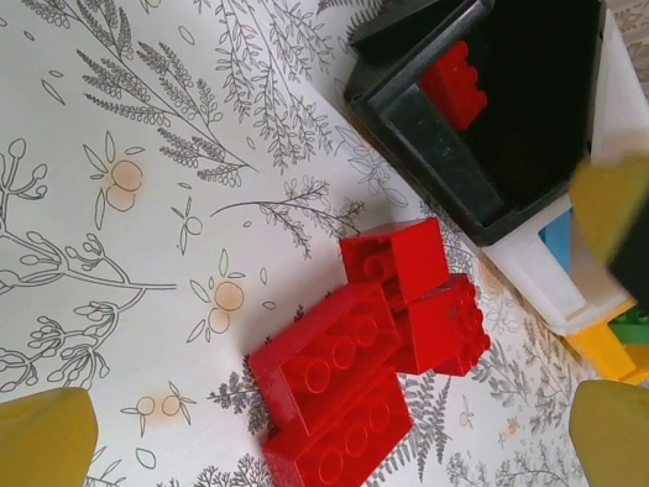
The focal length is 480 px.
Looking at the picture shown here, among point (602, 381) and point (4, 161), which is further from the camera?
point (4, 161)

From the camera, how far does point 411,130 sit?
0.215 metres

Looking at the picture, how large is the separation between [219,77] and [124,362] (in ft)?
0.370

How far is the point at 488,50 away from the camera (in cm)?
34.2

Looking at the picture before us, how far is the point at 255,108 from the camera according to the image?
20.1cm

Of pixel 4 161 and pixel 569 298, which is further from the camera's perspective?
pixel 569 298

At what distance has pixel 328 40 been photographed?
0.236 meters

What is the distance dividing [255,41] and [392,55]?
0.060 metres

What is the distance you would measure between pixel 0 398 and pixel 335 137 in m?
0.168

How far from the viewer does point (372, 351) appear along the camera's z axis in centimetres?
20.7

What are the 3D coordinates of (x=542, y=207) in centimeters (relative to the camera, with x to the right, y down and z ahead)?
(11.4, -1.9, 25.1)

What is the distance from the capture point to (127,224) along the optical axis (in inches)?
6.33

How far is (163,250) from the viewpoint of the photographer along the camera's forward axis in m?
0.169

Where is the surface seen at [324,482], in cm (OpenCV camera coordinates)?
(0.0, 9.0, 18.2)

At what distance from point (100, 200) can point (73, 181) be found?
0.40 inches

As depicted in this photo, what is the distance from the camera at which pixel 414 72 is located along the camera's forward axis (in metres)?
0.197

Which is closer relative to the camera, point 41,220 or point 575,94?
point 41,220
